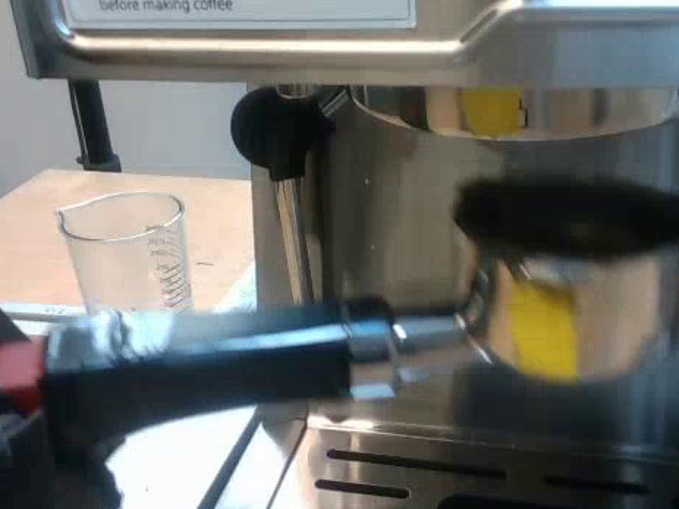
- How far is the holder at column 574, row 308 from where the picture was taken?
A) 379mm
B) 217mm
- B)
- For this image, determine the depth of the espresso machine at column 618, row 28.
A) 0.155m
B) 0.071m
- A)
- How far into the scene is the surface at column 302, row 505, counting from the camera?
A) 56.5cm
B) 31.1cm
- B)
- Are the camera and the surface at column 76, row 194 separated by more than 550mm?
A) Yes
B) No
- A)
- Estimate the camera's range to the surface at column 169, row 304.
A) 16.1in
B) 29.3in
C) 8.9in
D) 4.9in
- A)
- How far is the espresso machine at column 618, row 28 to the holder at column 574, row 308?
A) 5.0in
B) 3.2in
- B)
